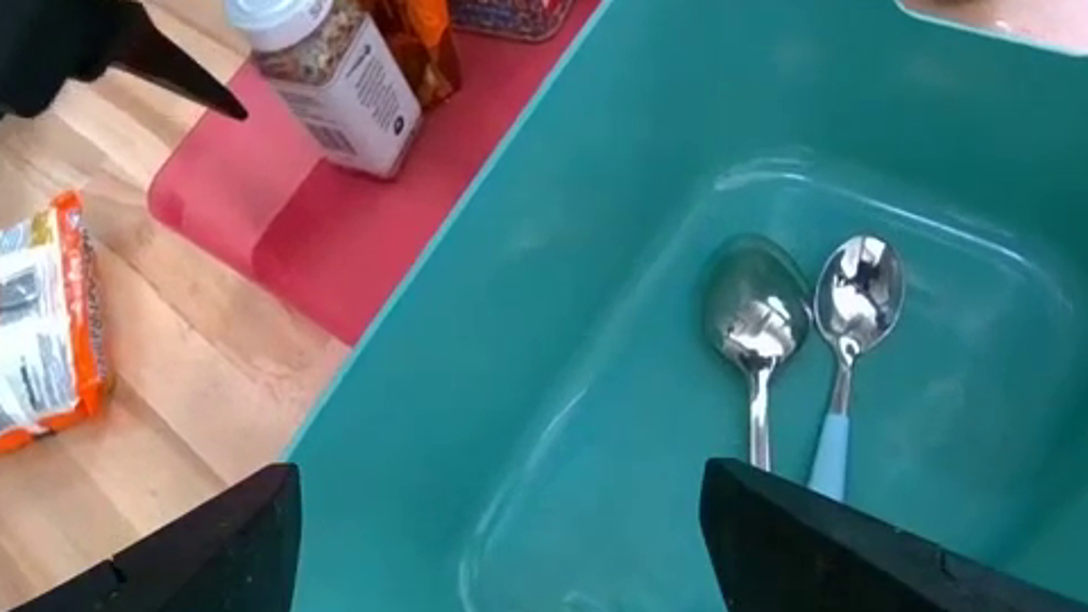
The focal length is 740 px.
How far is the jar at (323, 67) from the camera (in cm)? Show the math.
Actual size ≈ 5.0 cm
Endpoints: (284, 99), (375, 27)
Size in pixels = sqrt((375 - 284)^2 + (99 - 27)^2) = 116 px
Depth = focal length * actual size / size in pixels = 740 * 5.0 / 116 = 31.9 cm
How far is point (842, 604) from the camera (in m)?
0.076
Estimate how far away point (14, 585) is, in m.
0.362
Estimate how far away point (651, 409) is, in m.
0.291
